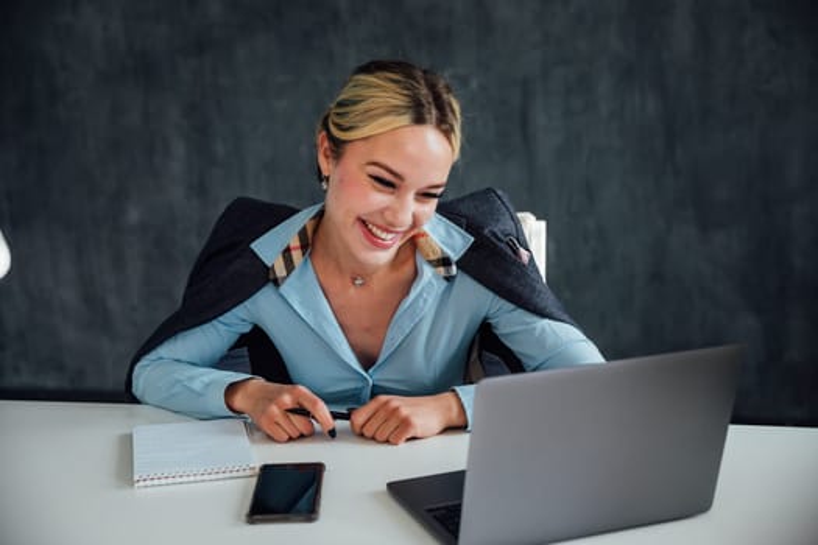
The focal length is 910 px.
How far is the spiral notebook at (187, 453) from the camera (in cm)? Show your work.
Edges: (132, 458), (253, 447)
True size across the view ≈ 18.3 cm
Apparent size = sqrt((253 - 132)^2 + (458 - 447)^2) = 121 px
Distance from the camera = focal length * true size / apparent size = 910 * 18.3 / 121 = 137.6 cm
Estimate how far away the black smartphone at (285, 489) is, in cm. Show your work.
Edges: (252, 494), (321, 494)
True size across the view ≈ 9.3 cm
Apparent size = 321 - 252 = 69 px
Distance from the camera = focal length * true size / apparent size = 910 * 9.3 / 69 = 122.7 cm
